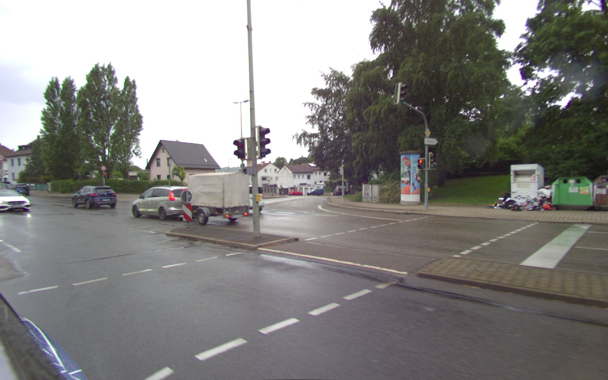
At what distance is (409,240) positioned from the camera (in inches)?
353

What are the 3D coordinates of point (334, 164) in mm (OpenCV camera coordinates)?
(4087, -2813, 36718)

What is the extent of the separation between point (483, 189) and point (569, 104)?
31.4 feet

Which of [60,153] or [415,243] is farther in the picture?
[60,153]

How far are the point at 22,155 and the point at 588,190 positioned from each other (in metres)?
84.0

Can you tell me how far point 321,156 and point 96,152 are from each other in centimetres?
2992

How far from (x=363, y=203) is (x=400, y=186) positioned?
3.77m

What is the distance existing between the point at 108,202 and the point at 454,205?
75.5ft

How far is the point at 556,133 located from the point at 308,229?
16.5m

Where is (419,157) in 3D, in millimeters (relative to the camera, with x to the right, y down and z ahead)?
(7690, -1969, 20180)

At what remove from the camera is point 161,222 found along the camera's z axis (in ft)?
47.9

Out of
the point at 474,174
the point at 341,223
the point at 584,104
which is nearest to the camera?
the point at 341,223

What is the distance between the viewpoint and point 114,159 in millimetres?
40712

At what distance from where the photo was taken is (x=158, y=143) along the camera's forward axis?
54.9 meters

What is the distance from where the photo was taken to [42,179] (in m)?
46.3

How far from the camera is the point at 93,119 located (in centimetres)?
4219

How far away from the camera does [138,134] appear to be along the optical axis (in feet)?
142

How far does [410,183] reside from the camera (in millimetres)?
20113

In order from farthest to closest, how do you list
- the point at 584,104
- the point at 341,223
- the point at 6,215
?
1. the point at 6,215
2. the point at 584,104
3. the point at 341,223

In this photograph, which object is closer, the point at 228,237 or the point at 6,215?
the point at 228,237

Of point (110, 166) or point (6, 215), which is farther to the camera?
point (110, 166)

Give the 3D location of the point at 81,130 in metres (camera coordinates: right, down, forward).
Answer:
(-28.76, -7.47, 41.70)

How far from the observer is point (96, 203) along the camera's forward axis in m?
21.5
